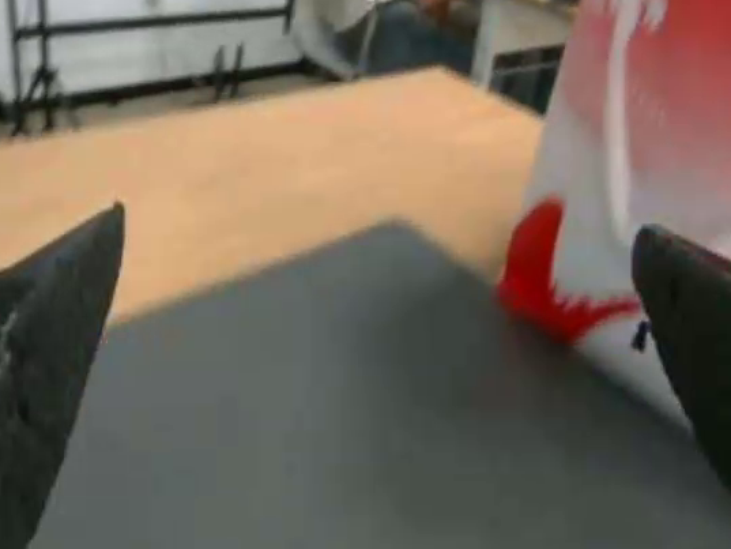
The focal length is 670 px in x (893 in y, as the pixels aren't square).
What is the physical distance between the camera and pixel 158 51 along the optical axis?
317.0 centimetres

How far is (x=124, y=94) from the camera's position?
3113 millimetres

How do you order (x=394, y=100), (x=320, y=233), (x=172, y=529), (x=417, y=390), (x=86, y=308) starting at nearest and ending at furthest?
(x=86, y=308)
(x=172, y=529)
(x=417, y=390)
(x=320, y=233)
(x=394, y=100)

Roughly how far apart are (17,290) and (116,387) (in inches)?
11.88

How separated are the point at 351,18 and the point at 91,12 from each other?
57.04 inches

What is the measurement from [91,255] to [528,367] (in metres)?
0.383

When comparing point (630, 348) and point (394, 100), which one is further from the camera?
point (394, 100)

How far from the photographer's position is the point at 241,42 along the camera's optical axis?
3.466m

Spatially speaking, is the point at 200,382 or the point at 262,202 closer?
the point at 200,382

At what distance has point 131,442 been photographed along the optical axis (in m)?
0.347

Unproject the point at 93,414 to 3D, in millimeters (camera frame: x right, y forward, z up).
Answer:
(-150, 357, -58)

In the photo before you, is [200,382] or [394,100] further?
[394,100]

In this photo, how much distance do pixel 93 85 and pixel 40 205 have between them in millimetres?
2755

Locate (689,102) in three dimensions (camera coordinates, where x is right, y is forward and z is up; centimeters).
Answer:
(16.4, 34.3, 6.6)

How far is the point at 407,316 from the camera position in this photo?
476 millimetres

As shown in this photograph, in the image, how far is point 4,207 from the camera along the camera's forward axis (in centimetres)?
50.1

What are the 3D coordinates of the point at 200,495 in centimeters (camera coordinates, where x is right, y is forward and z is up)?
(-8.3, 33.1, -8.3)

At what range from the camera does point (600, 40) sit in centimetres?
38.3

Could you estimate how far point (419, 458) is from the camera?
0.376m

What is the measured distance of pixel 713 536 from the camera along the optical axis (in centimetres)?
36.9

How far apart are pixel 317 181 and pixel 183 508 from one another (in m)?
0.338

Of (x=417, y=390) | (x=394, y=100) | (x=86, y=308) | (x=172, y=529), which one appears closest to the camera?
(x=86, y=308)

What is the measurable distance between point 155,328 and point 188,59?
310.0 cm
